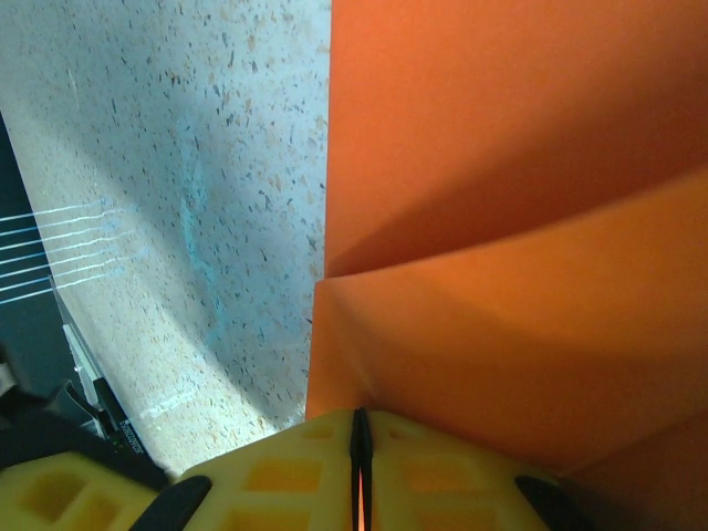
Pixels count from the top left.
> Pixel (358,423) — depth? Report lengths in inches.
Its depth is about 3.2 inches.
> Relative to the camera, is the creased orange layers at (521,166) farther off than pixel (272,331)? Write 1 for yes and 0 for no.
0
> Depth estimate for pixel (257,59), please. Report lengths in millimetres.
About 88 millimetres.
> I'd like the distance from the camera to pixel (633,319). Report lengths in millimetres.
I'd estimate 49 millimetres.
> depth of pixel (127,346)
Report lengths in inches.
11.6 inches or so.
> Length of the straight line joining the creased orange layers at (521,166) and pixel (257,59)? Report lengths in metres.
Roughly 0.061 metres in a straight line.
